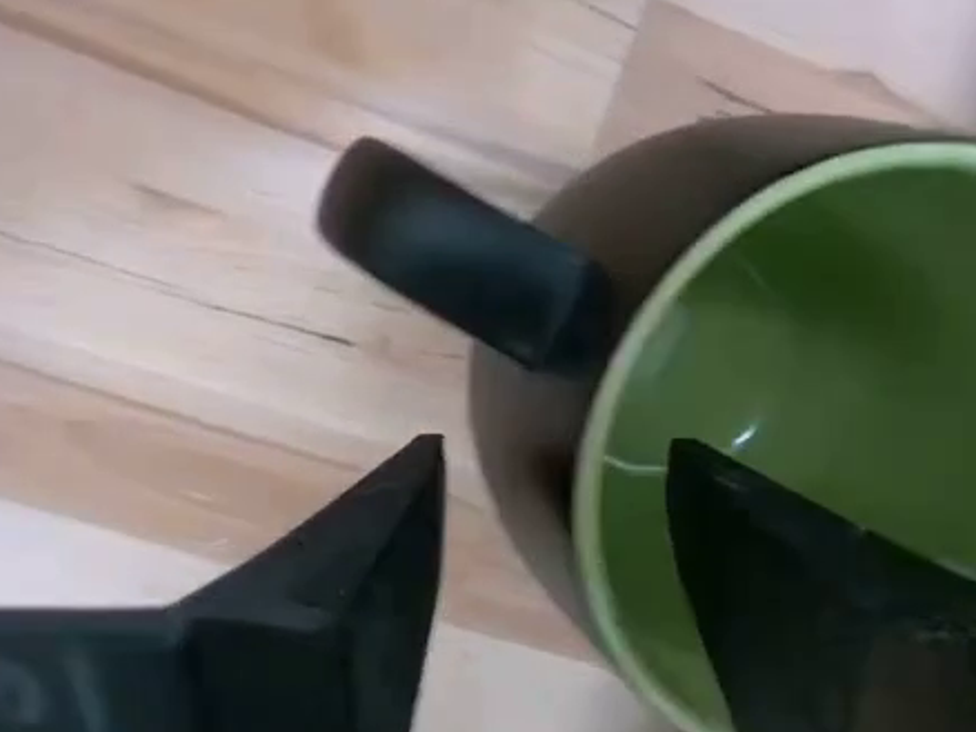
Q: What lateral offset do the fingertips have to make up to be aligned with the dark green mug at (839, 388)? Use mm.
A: Estimate: 68 mm right.
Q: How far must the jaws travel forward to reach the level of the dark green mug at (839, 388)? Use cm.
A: About 5.4 cm.
